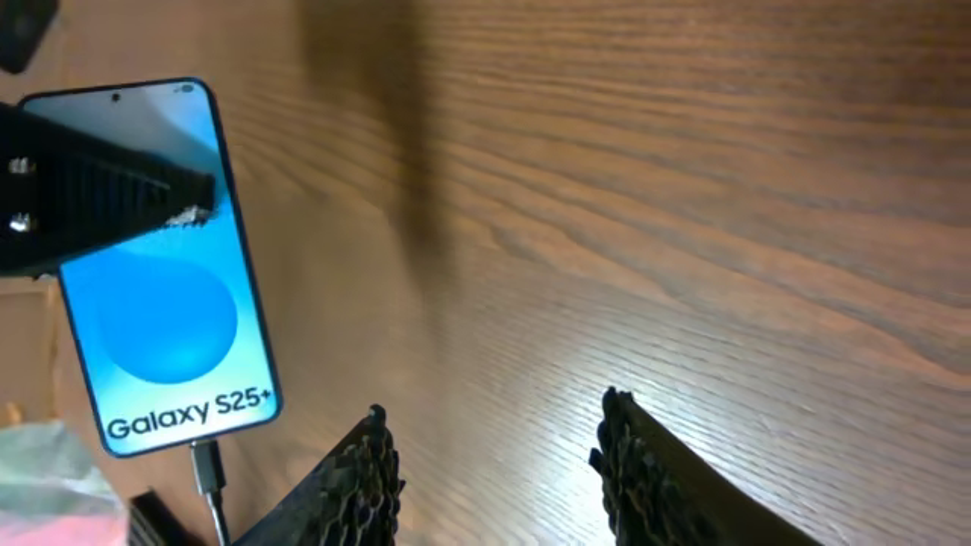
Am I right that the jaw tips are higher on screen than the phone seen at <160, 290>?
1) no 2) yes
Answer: 1
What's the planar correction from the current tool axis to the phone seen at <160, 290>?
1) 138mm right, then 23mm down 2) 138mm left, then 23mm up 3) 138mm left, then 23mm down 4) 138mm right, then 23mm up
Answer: 3
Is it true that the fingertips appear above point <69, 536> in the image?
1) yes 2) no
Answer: 1
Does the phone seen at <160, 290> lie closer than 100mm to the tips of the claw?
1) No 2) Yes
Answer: 1
